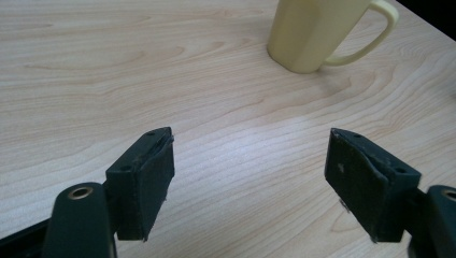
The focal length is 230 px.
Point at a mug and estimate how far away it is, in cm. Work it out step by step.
Pixel: (314, 24)
Endpoints: (270, 36), (385, 36)
Size in the image = 385 - 270 = 115 px
Real size ≈ 11.2 cm
Distance = focal length × real size / size in the image = 230 × 11.2 / 115 = 22.4 cm
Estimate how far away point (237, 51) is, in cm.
27.3
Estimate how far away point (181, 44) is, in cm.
25.8
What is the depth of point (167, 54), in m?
0.244
